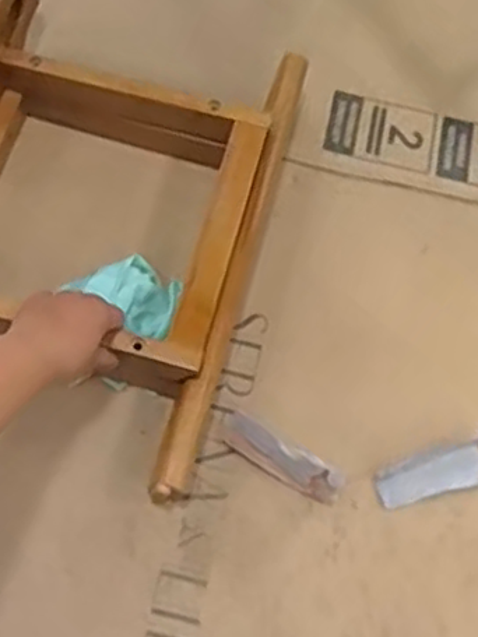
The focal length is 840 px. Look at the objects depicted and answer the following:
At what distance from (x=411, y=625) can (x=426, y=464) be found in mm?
150

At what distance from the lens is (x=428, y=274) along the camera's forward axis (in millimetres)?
940

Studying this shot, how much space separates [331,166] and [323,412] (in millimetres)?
288

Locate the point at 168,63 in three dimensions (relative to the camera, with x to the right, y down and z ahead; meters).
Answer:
(-0.089, -0.321, 1.059)

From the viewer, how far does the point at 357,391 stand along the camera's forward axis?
0.872 metres

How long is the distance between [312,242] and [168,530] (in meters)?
0.351

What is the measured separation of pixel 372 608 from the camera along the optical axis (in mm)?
781

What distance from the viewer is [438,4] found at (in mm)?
1046

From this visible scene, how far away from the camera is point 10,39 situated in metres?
0.889

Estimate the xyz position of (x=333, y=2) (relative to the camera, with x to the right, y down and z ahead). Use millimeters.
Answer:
(119, -401, 1085)

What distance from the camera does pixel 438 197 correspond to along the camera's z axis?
970mm

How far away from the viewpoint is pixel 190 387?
77.1 centimetres

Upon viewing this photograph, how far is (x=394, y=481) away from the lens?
827 mm

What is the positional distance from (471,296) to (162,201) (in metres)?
0.353

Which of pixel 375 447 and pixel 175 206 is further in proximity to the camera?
pixel 175 206

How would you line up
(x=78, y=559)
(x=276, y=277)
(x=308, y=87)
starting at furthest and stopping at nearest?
(x=308, y=87), (x=276, y=277), (x=78, y=559)

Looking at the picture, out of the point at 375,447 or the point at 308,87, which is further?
the point at 308,87

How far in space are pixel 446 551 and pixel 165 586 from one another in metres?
0.264

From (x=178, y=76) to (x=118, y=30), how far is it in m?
0.097

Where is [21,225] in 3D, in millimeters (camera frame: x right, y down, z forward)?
(-242, -104, 928)

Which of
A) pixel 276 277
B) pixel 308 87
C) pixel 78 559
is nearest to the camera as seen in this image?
pixel 78 559

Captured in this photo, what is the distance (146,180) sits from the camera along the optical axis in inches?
37.41

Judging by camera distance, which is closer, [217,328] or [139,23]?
[217,328]
